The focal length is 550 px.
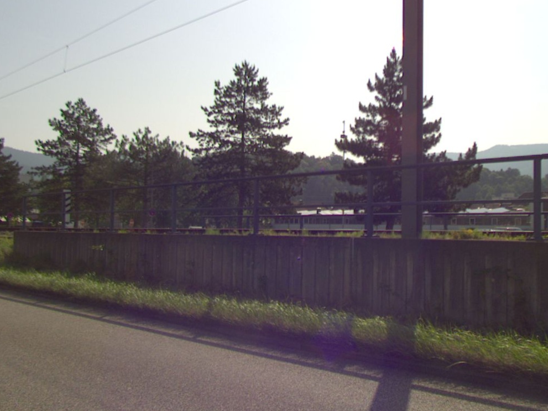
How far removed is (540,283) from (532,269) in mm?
175

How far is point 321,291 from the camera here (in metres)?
8.27

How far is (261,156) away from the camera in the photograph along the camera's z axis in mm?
37519

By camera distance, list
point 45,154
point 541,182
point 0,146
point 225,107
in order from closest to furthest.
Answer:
point 541,182
point 225,107
point 45,154
point 0,146

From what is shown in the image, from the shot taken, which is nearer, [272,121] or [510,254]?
[510,254]

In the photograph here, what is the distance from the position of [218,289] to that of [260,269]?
1031 millimetres

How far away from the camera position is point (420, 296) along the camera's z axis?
7.10m

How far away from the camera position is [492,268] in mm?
6488

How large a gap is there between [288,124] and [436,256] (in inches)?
1240

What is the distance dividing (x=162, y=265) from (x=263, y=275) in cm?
286

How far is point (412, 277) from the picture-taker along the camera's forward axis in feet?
23.8

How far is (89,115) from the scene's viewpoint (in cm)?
5273

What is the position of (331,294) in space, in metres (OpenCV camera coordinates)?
(0.86, 1.28, 8.08)

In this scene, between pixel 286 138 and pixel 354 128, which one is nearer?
pixel 354 128

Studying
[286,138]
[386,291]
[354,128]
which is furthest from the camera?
[286,138]

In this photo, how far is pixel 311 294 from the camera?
27.5ft

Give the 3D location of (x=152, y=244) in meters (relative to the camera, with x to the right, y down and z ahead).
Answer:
(-2.45, 0.77, 11.36)

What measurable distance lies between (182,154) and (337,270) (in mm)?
37568

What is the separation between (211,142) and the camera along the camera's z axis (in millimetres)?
36617

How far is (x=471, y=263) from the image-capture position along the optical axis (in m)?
6.66

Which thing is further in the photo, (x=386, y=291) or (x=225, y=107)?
(x=225, y=107)

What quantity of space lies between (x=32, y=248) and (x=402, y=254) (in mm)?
11386

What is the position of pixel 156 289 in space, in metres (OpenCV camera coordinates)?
(-2.22, 1.55, 10.62)
